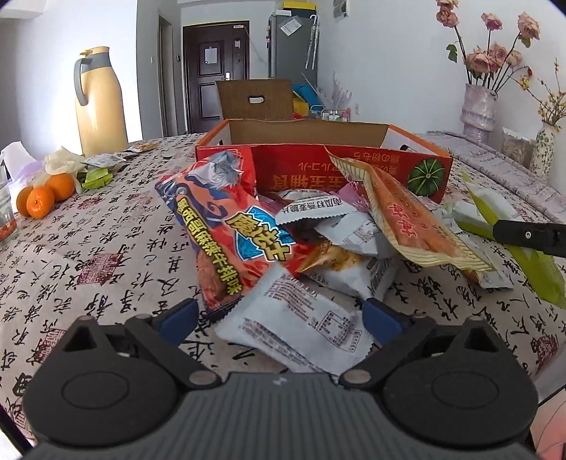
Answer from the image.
From the lens, the surface at column 307, row 67 is about 2.68 meters away.
The image puts the surface at column 362, row 52 at a depth of 1.60 meters.
By my estimate, the surface at column 315, row 207 is 0.21 meters from the camera.
Looking at the surface at column 224, row 68 and the surface at column 367, row 219, the one further back is the surface at column 224, row 68.
Along the camera's viewing axis, the surface at column 130, row 33 is 1.75 meters out.
Measured from the camera, the surface at column 197, row 121 is 4.30 meters away.
